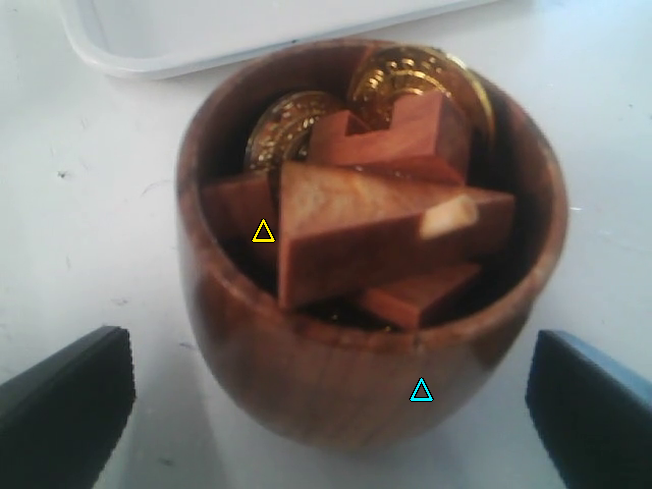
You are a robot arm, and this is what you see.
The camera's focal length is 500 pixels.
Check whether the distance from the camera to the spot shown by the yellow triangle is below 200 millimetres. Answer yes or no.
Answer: Yes.
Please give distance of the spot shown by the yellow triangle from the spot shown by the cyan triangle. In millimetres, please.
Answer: Approximately 39 millimetres.
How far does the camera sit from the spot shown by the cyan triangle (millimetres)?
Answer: Approximately 77 millimetres.
